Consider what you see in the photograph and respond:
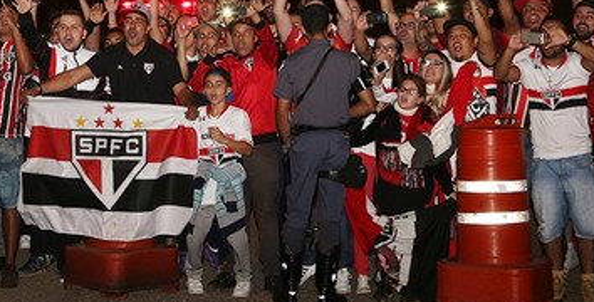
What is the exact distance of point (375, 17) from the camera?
10.3 metres

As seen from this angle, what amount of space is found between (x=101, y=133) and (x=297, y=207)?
67.4 inches

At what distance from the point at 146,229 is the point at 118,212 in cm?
26

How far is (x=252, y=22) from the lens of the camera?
10628mm

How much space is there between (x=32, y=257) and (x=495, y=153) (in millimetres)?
4199

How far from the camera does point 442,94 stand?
29.6 ft

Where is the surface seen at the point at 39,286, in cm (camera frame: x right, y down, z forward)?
(-207, 109, 957)

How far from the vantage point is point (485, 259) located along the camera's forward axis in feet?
27.5

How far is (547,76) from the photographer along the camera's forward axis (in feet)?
29.5

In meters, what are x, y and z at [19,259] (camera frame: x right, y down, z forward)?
(-2.58, 1.01, 11.06)

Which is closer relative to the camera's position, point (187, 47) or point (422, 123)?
point (422, 123)

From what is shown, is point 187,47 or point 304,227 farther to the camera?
point 187,47

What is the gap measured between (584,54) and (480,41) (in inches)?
38.1

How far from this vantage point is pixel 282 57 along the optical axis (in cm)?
1047

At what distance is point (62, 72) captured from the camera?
9744 millimetres

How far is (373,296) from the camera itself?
905 cm

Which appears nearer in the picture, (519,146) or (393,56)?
(519,146)

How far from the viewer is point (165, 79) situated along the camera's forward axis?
960cm

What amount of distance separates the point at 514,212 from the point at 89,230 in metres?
3.27

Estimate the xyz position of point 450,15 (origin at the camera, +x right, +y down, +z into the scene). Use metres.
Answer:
(1.34, -1.18, 10.56)

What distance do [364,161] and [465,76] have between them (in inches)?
39.5
